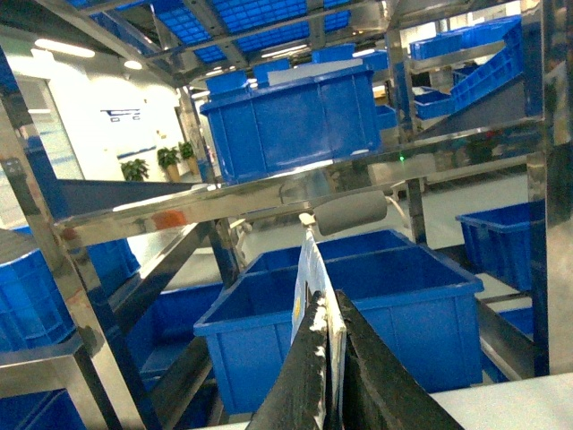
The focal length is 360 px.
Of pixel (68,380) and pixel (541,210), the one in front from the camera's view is pixel (541,210).
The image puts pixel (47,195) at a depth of 466 mm.
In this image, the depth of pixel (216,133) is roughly 741 mm.
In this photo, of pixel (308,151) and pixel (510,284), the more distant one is pixel (510,284).
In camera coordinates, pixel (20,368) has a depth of 551 mm.
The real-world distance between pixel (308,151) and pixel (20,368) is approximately 609 mm.
